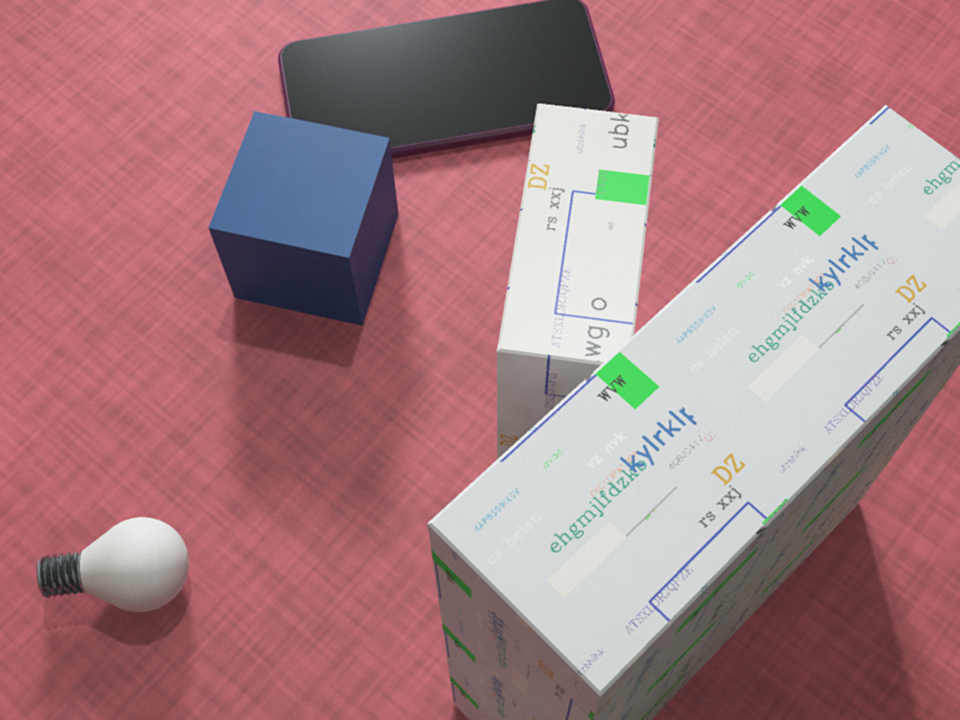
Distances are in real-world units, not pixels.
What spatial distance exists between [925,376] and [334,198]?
0.879ft

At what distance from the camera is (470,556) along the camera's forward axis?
1.038 ft

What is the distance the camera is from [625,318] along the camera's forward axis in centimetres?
39.1

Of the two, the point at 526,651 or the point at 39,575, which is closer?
the point at 526,651

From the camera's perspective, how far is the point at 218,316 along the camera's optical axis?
1.936 feet

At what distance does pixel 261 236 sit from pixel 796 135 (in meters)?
0.26

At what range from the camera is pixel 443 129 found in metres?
0.62

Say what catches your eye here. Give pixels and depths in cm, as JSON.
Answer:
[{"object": "phone", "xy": [449, 75], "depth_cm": 63.7}]

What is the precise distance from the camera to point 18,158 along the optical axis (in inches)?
24.74

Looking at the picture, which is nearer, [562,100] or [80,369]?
[80,369]

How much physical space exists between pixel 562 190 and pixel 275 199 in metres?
0.17

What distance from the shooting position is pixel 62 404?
1.877 ft

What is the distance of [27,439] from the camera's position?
0.56 m

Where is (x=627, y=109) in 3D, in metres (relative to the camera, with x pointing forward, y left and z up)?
(0.637, -0.071, 0.121)

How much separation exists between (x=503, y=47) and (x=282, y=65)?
0.353 ft

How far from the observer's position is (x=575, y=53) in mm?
641

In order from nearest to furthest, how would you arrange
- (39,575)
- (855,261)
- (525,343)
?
(855,261)
(525,343)
(39,575)

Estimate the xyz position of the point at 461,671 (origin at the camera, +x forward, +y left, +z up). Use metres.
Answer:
(0.441, 0.006, -0.104)
